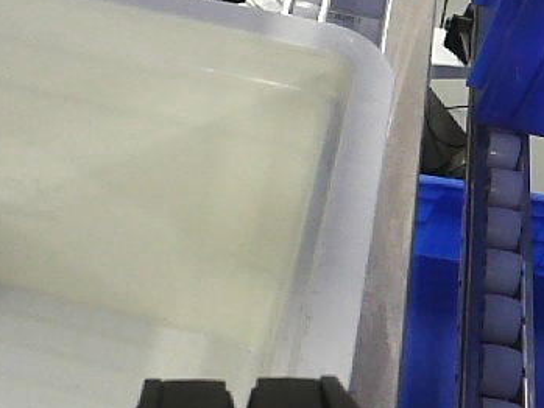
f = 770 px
**Question:** The point at (61, 92) is less than 9 inches from camera, true? True or false?
**Answer:** false

**Question:** For the point at (491, 282) and the point at (100, 63), whose distance to the camera is larger?
**Answer:** the point at (491, 282)

**Question:** Compared with the point at (164, 304), is the point at (290, 126) farther from the camera? True or false?
**Answer:** false

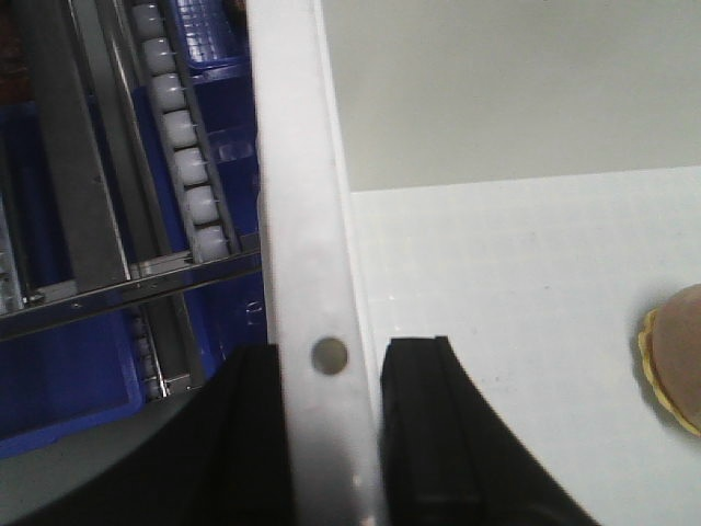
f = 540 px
**Question:** The point at (414, 128) is less than 4 inches from camera, true? True or false?
**Answer:** false

**Question:** For the point at (232, 266) and the point at (656, 301), whose distance to the camera is larger?
**Answer:** the point at (232, 266)

**Question:** Compared with the point at (606, 206), is the point at (354, 509) farther from the camera? True or false?
**Answer:** false

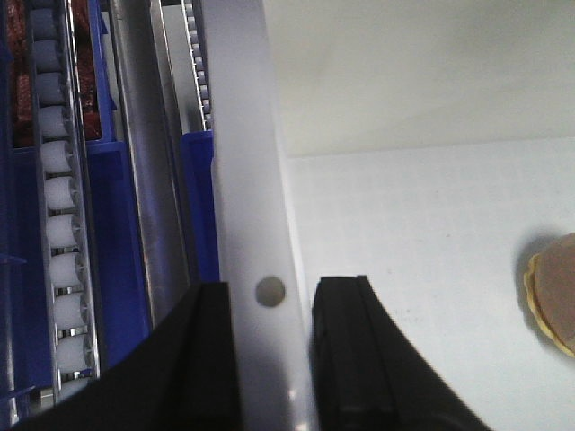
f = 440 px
**Question:** The point at (511, 55) is less than 19 inches from camera, true? True or false?
**Answer:** true

**Question:** For the point at (131, 59) and the point at (229, 285), whose distance to the camera is larger?
**Answer:** the point at (131, 59)

**Question:** Compared with the point at (232, 201), is the point at (421, 57) farther from the camera? True or false?
**Answer:** true

